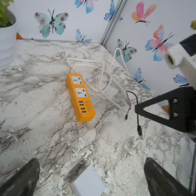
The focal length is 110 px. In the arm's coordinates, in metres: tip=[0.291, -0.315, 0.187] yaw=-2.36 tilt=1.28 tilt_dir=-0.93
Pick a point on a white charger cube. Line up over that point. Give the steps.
White charger cube: pixel (87, 183)
Going straight down, the gripper lands at: (52, 190)
Offset right in the image ≈ 0.059 m
Offset up in the image ≈ 0.009 m
Image right, in the arm's axes = (cos(yaw), sin(yaw)) = (cos(-2.36), sin(-2.36)) = (-0.710, -0.704)
Image up, in the arm's axes = (-sin(yaw), cos(yaw)) = (0.704, -0.710)
Move = offset right × image right + offset up × image up = 0.059 × (-0.710, -0.704) + 0.009 × (0.704, -0.710) = (-0.036, -0.048) m
Target = tip + move = (0.291, -0.315) + (-0.036, -0.048) = (0.255, -0.363) m
Distance to move = √((-0.036)² + (-0.048)²) = 0.060 m
Lined up before the move (within 0.02 m)? 0.060 ≥ 0.02, so no
